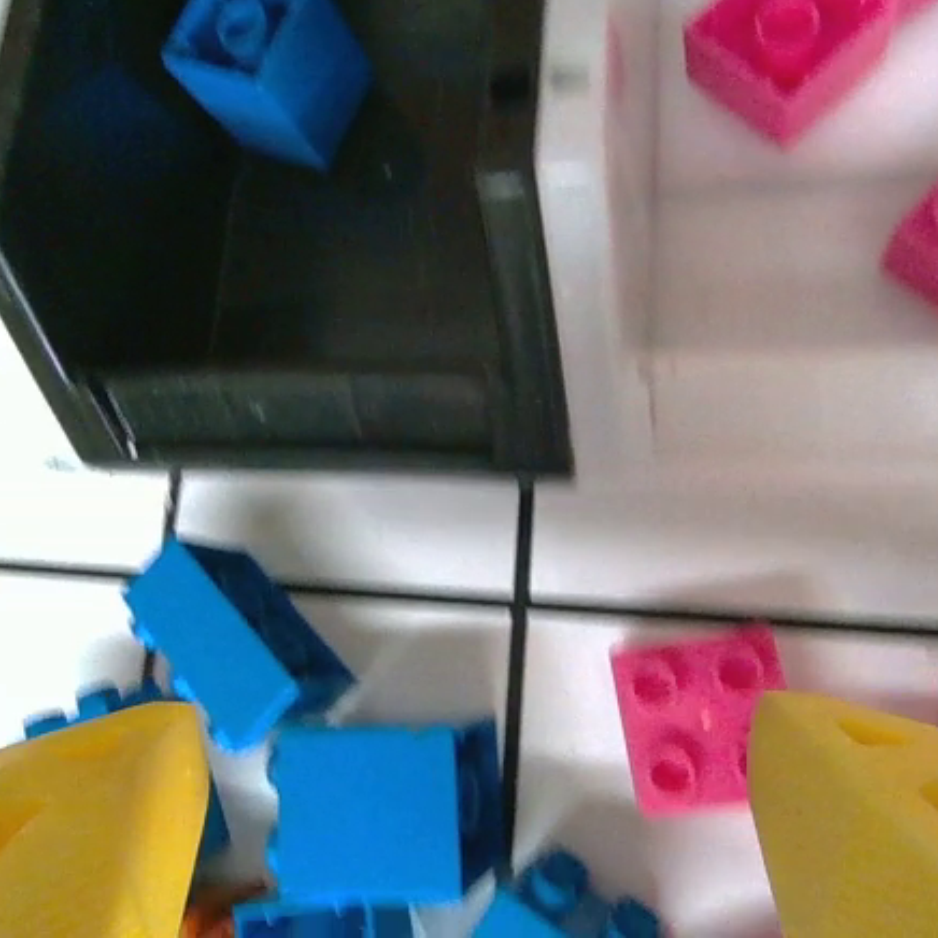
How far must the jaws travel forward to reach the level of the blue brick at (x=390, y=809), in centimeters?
about 4.6 cm

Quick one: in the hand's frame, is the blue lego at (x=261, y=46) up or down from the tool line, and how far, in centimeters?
up: 6.4 cm

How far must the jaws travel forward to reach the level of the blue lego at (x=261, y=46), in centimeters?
about 16.1 cm

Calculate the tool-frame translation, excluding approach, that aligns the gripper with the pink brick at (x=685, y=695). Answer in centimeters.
right: 4.2 cm, down: 4.6 cm

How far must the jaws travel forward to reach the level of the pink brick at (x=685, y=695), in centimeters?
about 5.5 cm

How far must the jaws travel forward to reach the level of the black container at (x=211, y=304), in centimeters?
about 15.9 cm

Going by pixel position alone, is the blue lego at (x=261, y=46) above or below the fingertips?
above

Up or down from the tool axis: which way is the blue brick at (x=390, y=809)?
down

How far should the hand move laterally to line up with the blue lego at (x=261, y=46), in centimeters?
left: 5.0 cm

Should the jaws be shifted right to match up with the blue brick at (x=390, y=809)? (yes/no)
no

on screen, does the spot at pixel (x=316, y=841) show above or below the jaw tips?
below

